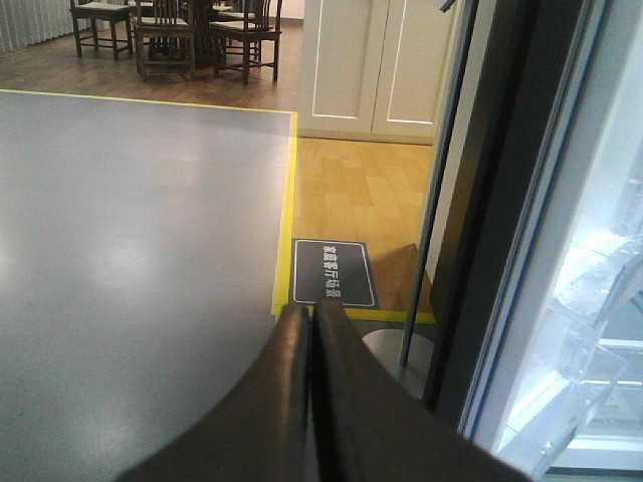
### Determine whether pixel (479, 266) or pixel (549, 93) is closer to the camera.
Pixel (549, 93).

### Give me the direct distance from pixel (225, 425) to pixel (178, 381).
136.2 cm.

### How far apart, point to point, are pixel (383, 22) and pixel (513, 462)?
280.1 cm.

